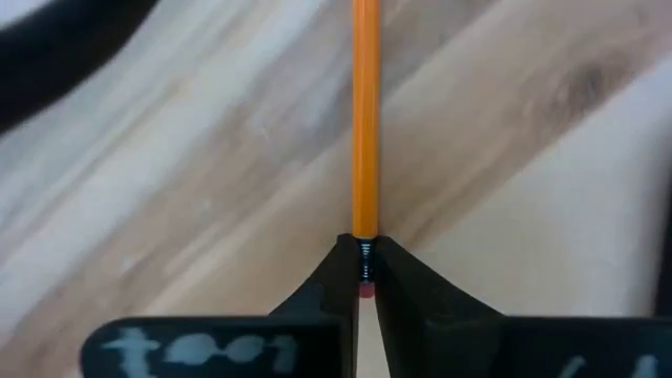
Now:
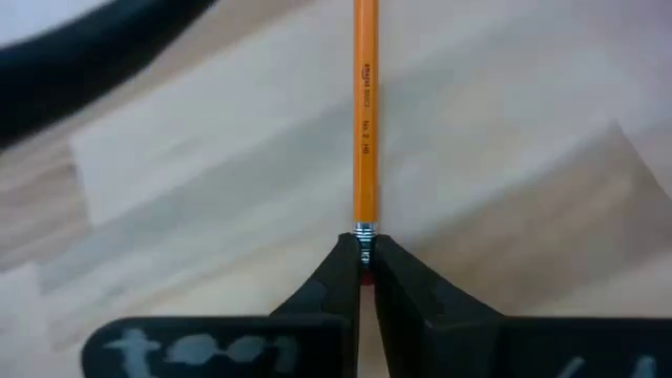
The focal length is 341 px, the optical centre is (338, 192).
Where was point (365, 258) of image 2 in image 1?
on the gripper
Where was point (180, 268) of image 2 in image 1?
[58, 192]
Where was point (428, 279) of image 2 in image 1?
on the gripper
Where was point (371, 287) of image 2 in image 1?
on the gripper
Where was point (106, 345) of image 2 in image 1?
on the gripper
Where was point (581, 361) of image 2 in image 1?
on the gripper
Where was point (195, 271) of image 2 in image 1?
[74, 190]
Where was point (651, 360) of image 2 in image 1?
on the gripper
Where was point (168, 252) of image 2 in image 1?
[40, 181]
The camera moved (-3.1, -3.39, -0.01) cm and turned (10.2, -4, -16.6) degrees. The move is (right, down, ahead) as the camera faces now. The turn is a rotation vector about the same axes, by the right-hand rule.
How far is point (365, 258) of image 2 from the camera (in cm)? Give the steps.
Match in image 1: it moves with the camera, so can't triangulate
Estimated depth ~ 9.4 cm
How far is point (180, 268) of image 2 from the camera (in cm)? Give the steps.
Match in image 1: (58, 192)
Lens distortion: small
With the camera's turn undone = (58, 192) rotated by (-10.2, 4, 16.6) degrees = (99, 178)
Disparity in y = 178 - 268 = -90 px
Pixels from centre = 178 - 192 = -14 px
Depth = (focal length * move down - pixels from centre * move ahead) / disparity = (341 * (-3.39) - (-14) * (-0.01)) / (-90) = (-1155.99 - 0.14) / (-90) = -1156.13 / (-90) = 12.8 cm
